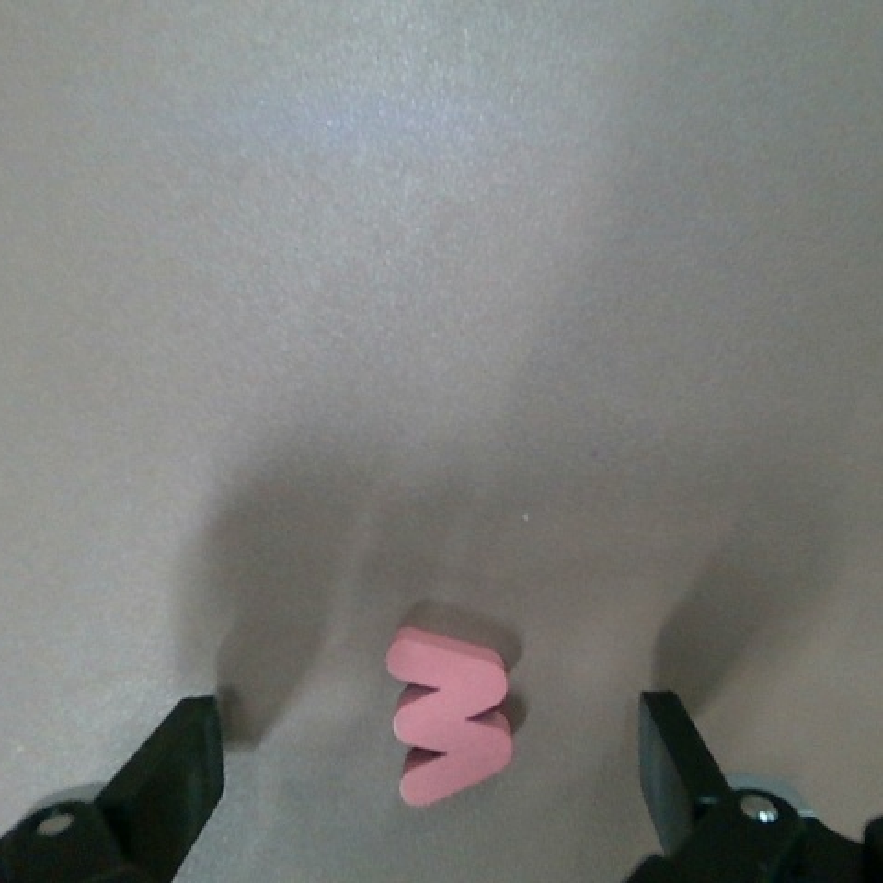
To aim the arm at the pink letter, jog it 0.2 inches to the right and 0.6 inches up.
